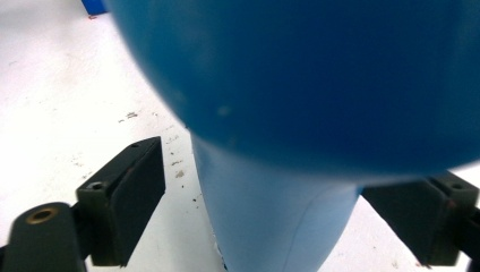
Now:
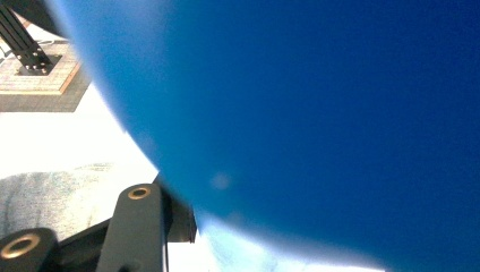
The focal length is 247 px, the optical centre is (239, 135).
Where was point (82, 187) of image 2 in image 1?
out of view
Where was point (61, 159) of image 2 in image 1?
out of view
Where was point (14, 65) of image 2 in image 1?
out of view
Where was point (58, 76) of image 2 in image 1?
out of view
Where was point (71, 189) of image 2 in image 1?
out of view
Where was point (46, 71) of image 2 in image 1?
out of view
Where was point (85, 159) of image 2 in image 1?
out of view
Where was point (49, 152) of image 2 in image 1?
out of view
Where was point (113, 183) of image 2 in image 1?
out of view
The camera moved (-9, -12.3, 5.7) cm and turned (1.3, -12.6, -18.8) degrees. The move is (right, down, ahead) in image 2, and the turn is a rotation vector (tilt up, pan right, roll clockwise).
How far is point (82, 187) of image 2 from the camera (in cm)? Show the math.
Same point in image 1: out of view, so can't triangulate
Depth ≈ 32.6 cm
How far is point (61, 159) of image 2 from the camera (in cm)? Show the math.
Same point in image 1: out of view, so can't triangulate
Depth ≈ 103.5 cm
